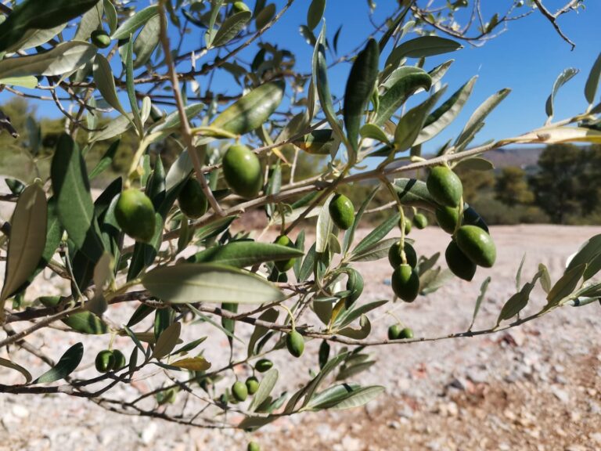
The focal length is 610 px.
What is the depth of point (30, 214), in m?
0.26
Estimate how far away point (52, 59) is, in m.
0.29
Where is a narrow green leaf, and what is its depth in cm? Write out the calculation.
Pixel: (209, 285)
Endpoints: (142, 279), (282, 294)
Apparent span = √((282 − 142)² + (294 − 279)²) = 141 px
True span ≈ 5.3 cm
Depth = focal length × true span ÷ apparent span = 610 × 5.3 ÷ 141 = 22.9 cm
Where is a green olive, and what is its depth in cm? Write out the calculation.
Pixel: (136, 214)
Endpoints: (126, 189), (146, 242)
Apparent span = √((146 − 126)² + (242 − 189)²) = 57 px
True span ≈ 2.2 cm
Depth = focal length × true span ÷ apparent span = 610 × 2.2 ÷ 57 = 23.5 cm
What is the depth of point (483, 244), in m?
0.28
